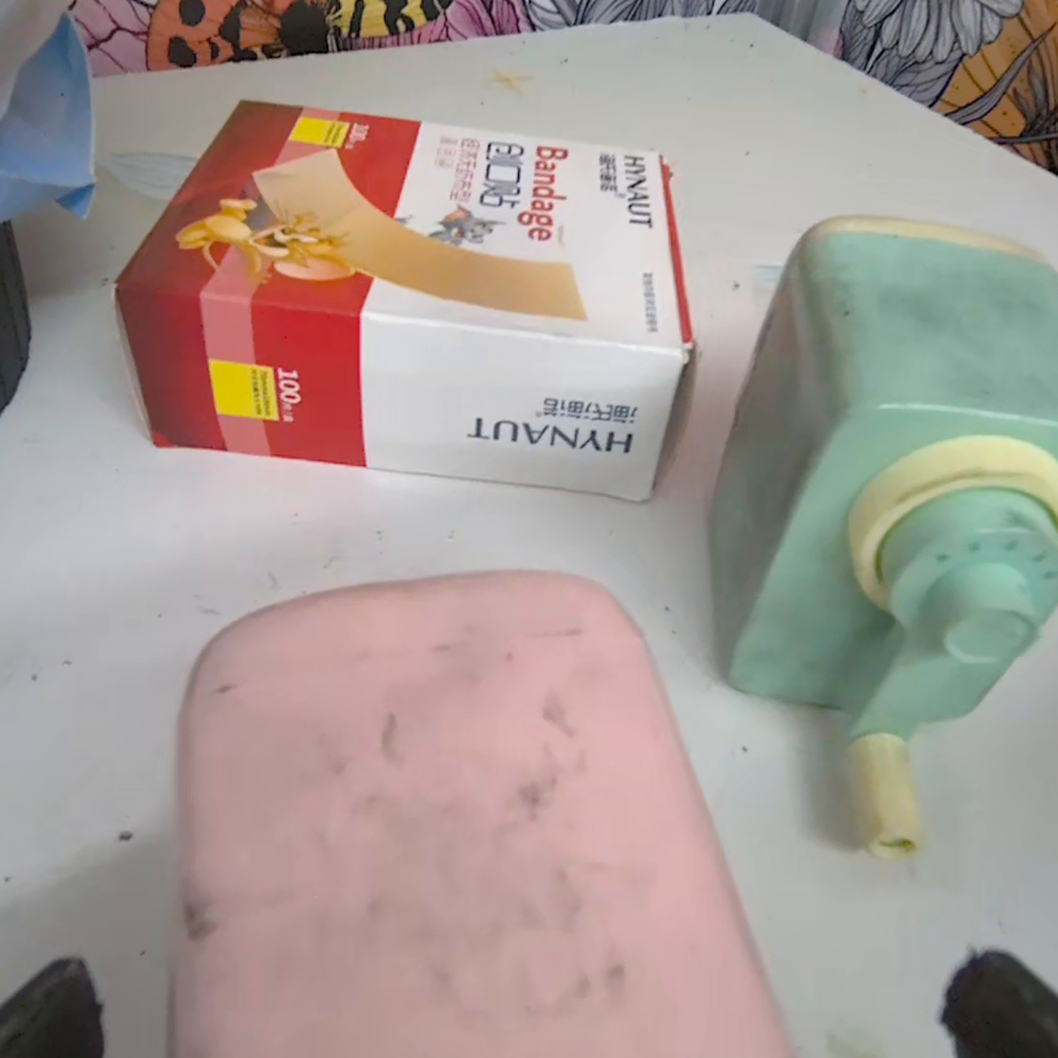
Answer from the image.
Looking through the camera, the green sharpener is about 13.9cm away.
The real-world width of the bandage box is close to 13.2cm.
